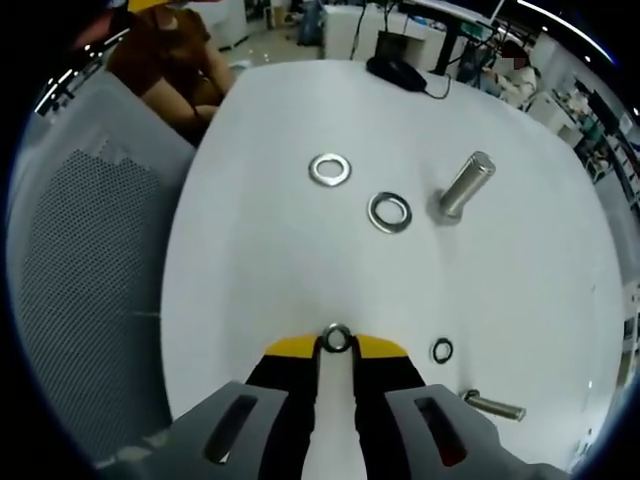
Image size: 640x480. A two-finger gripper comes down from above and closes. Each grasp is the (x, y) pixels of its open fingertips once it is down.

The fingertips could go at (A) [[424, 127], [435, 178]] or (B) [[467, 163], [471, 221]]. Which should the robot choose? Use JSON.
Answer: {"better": "B", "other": "misses"}

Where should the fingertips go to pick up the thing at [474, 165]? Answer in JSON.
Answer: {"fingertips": [[442, 181], [485, 197]]}

